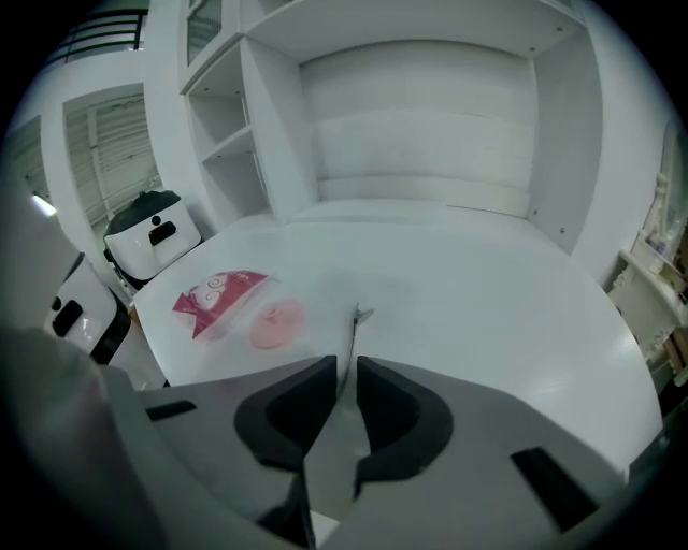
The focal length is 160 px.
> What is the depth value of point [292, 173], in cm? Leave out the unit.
40
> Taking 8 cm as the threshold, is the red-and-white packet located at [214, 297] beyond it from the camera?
yes
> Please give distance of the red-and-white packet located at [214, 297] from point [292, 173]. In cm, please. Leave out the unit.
40
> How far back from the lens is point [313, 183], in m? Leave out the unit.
0.49
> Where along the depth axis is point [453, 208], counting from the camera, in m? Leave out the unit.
0.38
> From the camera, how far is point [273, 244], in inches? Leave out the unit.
12
